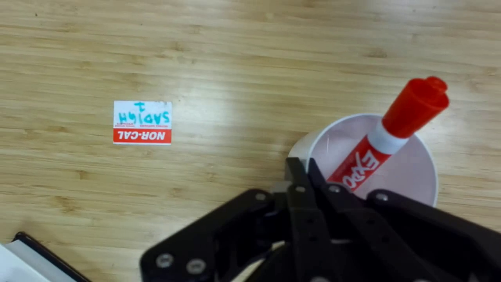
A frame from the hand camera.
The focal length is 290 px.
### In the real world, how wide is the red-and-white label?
5.0 cm

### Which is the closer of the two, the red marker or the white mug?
the red marker

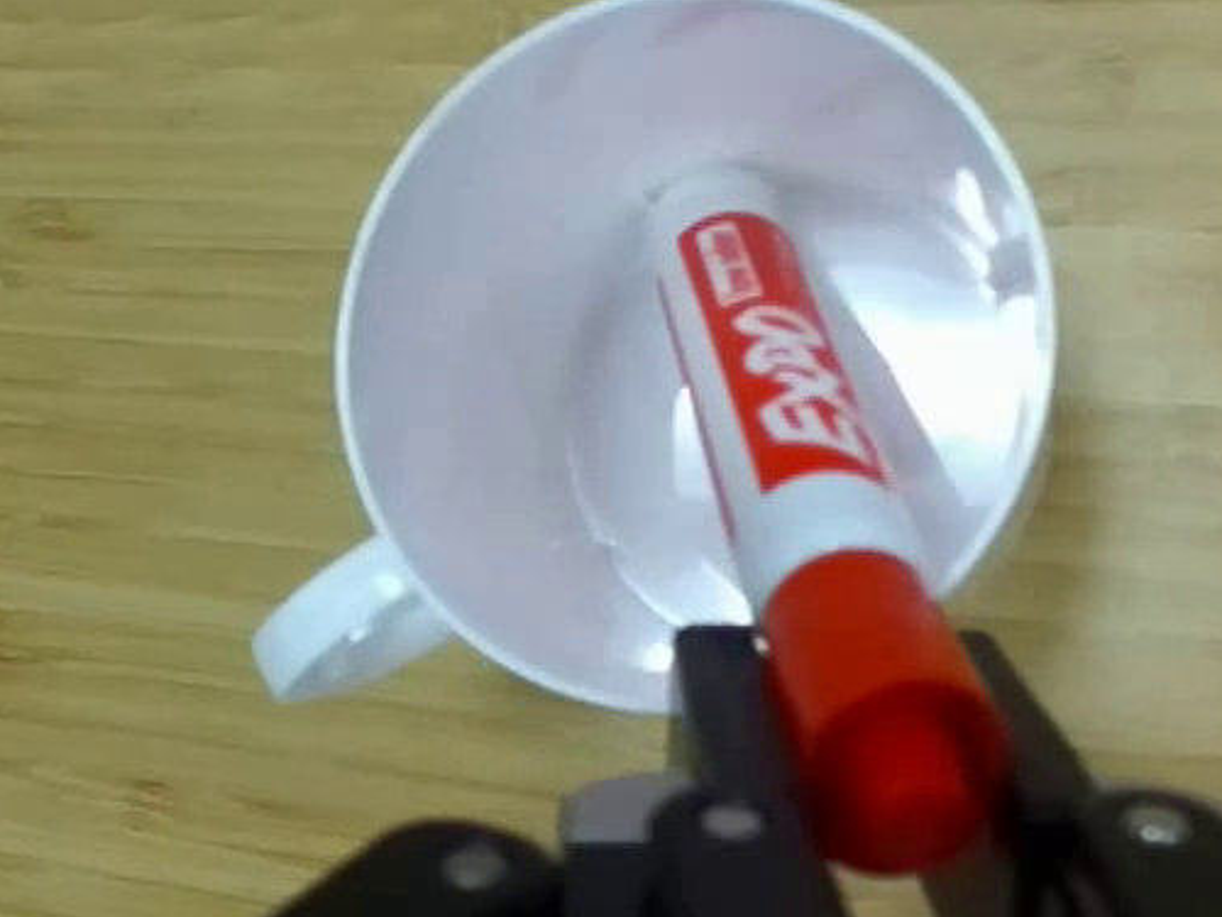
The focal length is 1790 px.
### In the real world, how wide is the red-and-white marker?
1.7 cm

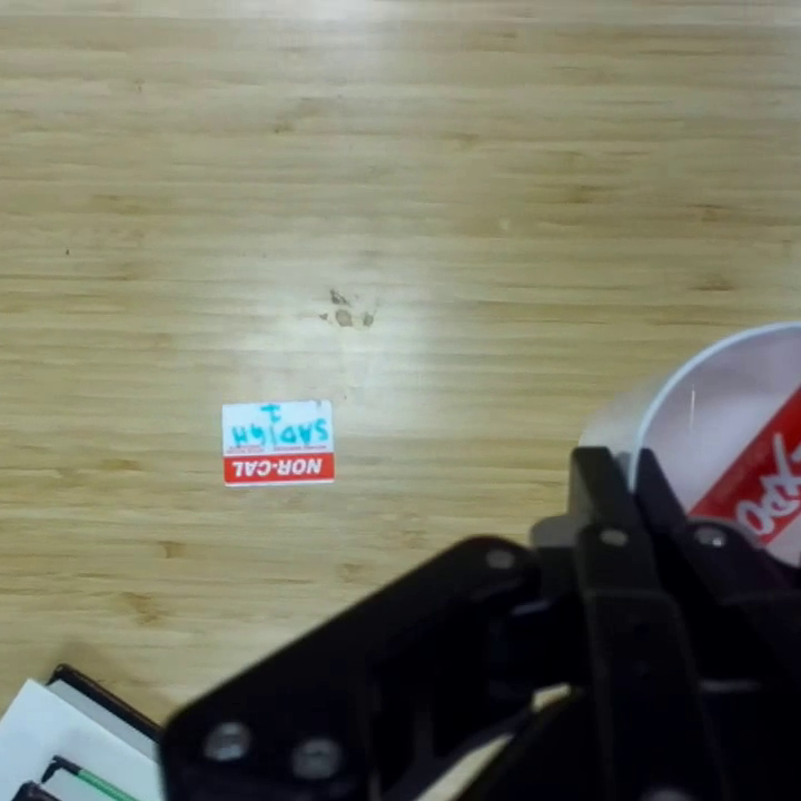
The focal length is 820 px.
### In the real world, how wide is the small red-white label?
5.1 cm

